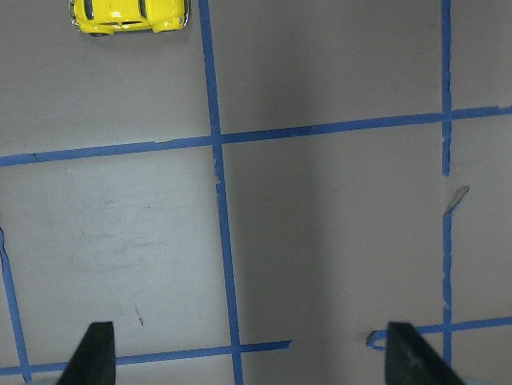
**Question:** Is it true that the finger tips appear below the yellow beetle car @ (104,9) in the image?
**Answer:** Yes.

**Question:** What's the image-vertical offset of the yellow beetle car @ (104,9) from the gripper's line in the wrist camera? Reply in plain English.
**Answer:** The yellow beetle car @ (104,9) is 7.1 inches up.

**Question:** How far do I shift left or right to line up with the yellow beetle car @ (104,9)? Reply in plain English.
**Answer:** Should be 4.5 inches left.

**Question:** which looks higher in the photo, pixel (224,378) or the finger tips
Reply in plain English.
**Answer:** The finger tips are higher in the photo.

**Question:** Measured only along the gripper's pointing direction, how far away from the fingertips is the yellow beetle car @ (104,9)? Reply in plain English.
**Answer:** That'd be 10.7 inches.

